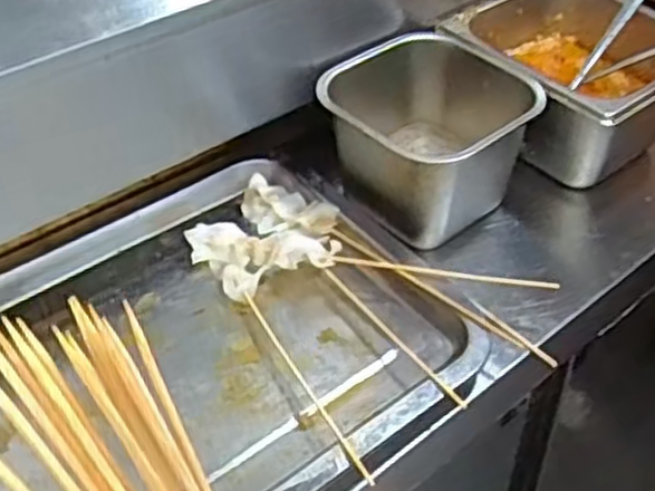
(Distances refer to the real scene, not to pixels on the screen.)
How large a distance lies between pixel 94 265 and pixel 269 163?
0.143 meters

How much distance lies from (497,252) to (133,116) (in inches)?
12.50

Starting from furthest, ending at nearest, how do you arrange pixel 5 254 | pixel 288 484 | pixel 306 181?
1. pixel 306 181
2. pixel 5 254
3. pixel 288 484

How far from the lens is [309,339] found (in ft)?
1.770

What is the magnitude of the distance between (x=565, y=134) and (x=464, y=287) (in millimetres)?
144

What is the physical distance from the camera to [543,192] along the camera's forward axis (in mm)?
640

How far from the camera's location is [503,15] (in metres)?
0.669

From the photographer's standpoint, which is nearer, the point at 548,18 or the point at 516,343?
the point at 516,343

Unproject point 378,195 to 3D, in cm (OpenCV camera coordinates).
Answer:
(3.7, -3.6, 59.9)

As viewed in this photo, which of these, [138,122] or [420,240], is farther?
[138,122]

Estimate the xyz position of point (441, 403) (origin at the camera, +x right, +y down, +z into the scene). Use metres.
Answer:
(0.066, 0.091, 0.483)

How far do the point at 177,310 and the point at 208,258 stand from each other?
41 millimetres

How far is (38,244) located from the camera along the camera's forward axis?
57.0 centimetres

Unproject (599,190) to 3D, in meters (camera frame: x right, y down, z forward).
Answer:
(0.221, -0.045, 0.667)

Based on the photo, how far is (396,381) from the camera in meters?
0.516

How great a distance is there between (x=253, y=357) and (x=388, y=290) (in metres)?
0.099

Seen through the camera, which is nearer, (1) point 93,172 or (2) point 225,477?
(2) point 225,477

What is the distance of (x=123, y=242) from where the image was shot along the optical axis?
0.596 meters

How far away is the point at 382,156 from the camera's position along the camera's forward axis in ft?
1.797

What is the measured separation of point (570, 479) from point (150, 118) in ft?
2.783

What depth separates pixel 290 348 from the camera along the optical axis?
0.533m

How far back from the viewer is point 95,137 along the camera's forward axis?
69.6 cm

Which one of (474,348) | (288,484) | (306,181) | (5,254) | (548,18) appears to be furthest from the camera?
(548,18)
